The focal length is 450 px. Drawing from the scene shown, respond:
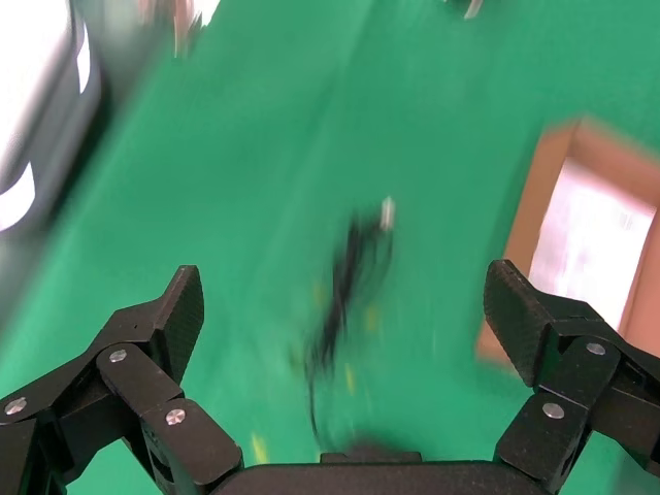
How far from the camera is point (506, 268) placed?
14.1 centimetres

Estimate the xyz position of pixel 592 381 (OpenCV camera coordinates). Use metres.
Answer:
(0.052, 0.026, 0.090)

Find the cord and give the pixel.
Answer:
(343,278)

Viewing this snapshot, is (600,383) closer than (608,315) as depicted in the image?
Yes

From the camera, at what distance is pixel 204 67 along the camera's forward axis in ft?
1.24

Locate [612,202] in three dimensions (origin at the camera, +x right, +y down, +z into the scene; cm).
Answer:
(29.7, -4.7, 48.2)

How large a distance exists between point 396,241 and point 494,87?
0.611ft

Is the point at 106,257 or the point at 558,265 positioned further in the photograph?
the point at 558,265

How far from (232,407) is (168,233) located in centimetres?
15.5

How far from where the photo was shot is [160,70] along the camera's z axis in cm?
36.8

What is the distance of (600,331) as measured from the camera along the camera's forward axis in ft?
0.36

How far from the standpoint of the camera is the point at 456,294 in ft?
1.42

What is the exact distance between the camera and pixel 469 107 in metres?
0.44

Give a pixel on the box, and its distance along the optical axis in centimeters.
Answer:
[518,238], 44.0 centimeters

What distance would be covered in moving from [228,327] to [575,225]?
14.25 inches

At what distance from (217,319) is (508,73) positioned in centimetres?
36.8

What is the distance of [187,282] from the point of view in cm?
13.1

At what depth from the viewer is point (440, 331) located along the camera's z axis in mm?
427
